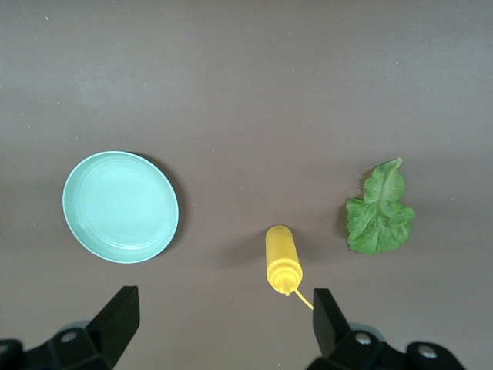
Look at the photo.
Q1. Starting at the green lettuce leaf in the picture, which direction, right or left, leads horizontally to the yellow squeeze bottle at (285,274)?
A1. left

Q2. If a robot told to pick up whichever of the green lettuce leaf or the yellow squeeze bottle at (285,274) is on the right grabbed the wrong one, which did it grab?
A2. the yellow squeeze bottle

Q3. Sliding the camera sideways to centre the mint-green plate at (120,203), which way should it move, left or right?
A3. left

